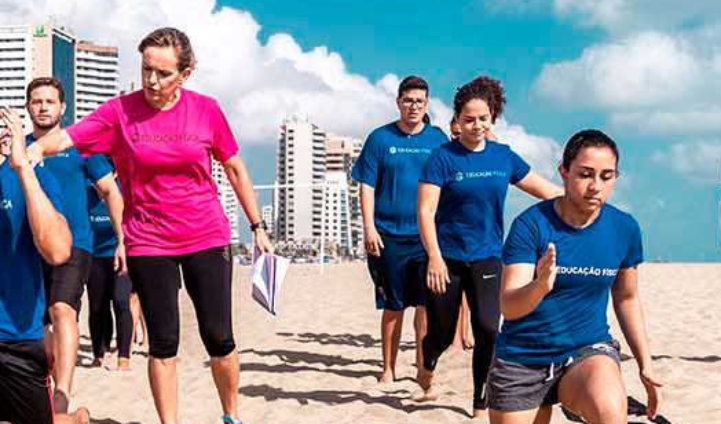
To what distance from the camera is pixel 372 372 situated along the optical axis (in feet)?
25.5

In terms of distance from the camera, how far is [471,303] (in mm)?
5833

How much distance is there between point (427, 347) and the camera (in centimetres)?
609

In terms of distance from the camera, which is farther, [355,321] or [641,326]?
[355,321]

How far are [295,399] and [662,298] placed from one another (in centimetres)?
1218

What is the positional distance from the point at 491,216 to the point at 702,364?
119 inches

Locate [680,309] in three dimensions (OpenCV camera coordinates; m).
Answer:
(4.53, 1.41, 14.14)

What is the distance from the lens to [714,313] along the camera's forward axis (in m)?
13.2

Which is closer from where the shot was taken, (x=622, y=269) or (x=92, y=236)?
(x=622, y=269)

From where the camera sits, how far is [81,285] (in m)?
5.70

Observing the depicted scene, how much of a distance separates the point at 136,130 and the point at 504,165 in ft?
7.57

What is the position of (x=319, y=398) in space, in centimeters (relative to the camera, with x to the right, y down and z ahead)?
(-29, 130, 647)

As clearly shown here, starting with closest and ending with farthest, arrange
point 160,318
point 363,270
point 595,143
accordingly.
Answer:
1. point 595,143
2. point 160,318
3. point 363,270

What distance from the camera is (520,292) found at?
370 cm

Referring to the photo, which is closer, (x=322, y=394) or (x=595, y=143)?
(x=595, y=143)

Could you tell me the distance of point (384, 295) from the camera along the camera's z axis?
6.78 meters

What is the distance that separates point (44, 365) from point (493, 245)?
2.86 m

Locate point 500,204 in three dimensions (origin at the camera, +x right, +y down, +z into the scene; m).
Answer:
(0.82, -0.04, 5.82)

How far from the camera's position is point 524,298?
3.65 metres

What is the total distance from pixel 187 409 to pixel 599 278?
128 inches

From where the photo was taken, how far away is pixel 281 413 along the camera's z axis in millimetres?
5925

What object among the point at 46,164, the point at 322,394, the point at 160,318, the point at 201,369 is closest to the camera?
the point at 160,318

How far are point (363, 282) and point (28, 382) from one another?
24.8 meters
